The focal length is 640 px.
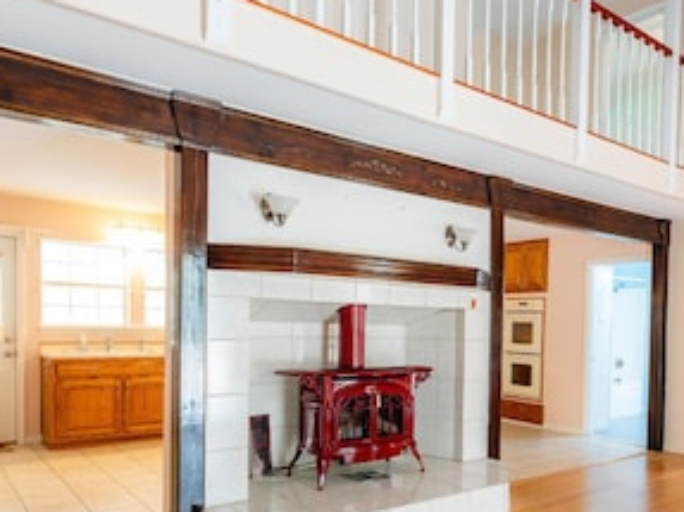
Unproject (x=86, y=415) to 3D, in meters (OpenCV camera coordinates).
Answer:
(-2.44, 1.66, 7.11)

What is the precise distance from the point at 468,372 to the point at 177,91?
2653 mm

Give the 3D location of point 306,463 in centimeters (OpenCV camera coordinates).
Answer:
(-24, 156, 485)

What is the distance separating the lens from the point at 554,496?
15.0ft

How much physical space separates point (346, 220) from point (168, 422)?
5.33 feet

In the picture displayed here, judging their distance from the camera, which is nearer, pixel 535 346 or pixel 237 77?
pixel 237 77

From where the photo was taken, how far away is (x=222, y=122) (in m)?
3.92

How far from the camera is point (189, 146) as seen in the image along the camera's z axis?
3840 mm

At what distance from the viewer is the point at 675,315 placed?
6131 mm

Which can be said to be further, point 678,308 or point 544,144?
point 678,308

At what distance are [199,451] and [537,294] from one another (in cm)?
542

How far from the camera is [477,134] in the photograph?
3.96 meters

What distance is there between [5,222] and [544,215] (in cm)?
547

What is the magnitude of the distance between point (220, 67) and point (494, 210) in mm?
2431

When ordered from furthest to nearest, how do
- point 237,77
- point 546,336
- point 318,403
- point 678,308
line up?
point 546,336 → point 678,308 → point 318,403 → point 237,77

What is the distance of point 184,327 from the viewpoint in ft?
12.4

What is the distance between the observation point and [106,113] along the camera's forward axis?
363 centimetres

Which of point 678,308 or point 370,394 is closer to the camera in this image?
point 370,394

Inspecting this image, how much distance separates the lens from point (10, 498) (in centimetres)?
510

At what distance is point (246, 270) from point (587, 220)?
3203 mm

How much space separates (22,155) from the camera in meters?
6.07

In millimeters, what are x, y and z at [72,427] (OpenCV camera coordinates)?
(-2550, 1755, 7042)

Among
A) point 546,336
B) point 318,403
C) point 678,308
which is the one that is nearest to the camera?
point 318,403
